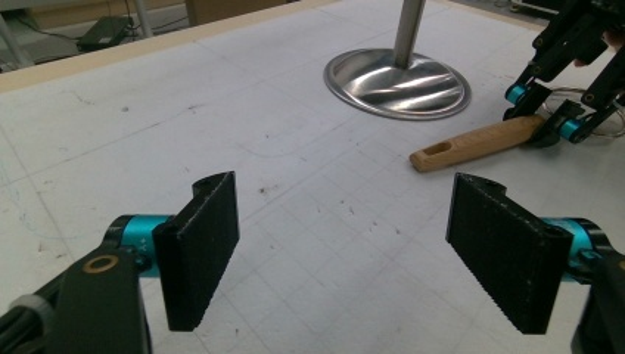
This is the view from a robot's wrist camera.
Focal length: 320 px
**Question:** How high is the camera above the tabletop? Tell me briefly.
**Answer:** The lens's height over the tabletop is 15.6 cm.

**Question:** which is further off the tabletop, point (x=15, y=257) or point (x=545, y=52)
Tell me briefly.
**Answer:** Of point (x=15, y=257) and point (x=545, y=52), point (x=545, y=52) is higher.

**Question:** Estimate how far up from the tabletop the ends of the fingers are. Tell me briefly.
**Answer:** The tool tip's height over the tabletop is 7.2 cm.

